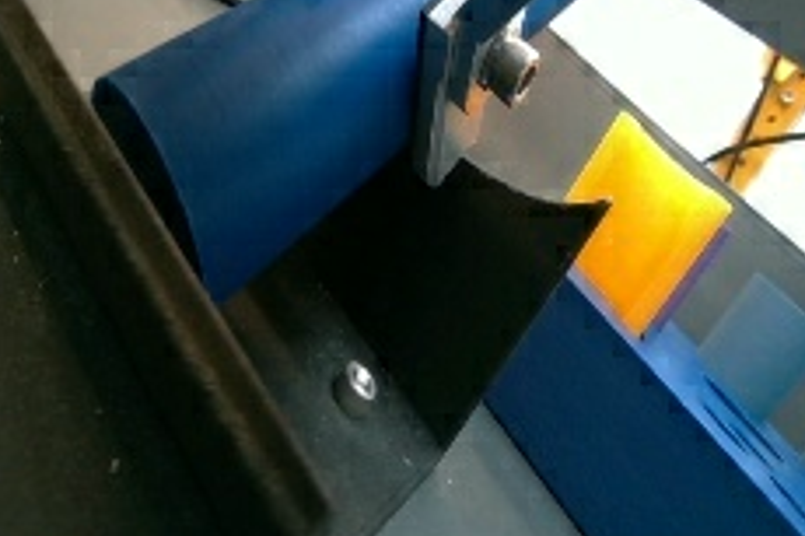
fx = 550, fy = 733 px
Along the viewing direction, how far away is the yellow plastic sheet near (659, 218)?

It's about 21.7 centimetres away.

